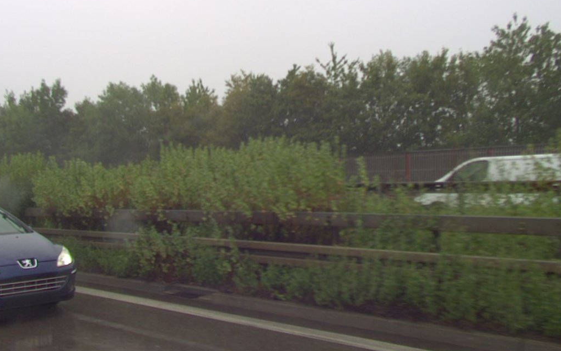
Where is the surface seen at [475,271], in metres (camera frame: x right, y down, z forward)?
(1.99, 0.96, 5.88)

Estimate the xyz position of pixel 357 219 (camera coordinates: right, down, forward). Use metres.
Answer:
(0.96, 0.55, 7.10)

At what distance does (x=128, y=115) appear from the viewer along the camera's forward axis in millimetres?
44801

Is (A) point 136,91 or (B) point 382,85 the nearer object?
(B) point 382,85

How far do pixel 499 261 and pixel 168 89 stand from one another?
4314 cm

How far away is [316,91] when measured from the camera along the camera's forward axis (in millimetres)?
34226

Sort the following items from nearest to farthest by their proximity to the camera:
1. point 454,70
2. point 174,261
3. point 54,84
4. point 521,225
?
point 521,225, point 174,261, point 454,70, point 54,84

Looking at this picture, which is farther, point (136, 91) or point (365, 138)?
point (136, 91)

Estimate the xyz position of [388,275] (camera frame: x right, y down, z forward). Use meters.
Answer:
(1.23, 1.11, 6.47)

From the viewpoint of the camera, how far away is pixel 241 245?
7918mm

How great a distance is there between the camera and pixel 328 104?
32303mm

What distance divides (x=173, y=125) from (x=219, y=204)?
34.6m

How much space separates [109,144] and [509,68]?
29.8 metres

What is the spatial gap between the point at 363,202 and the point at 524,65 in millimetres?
25077

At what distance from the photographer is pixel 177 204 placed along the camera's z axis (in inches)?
377

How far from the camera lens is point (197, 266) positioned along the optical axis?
882 cm

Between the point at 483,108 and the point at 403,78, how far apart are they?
19.0ft

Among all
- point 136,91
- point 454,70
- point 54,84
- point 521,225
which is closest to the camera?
point 521,225

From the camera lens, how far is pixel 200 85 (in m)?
45.3

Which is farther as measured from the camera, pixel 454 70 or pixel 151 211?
pixel 454 70

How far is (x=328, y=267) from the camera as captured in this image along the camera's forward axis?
6.90m

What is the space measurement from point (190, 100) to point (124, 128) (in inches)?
230

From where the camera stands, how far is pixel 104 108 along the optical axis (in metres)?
44.1
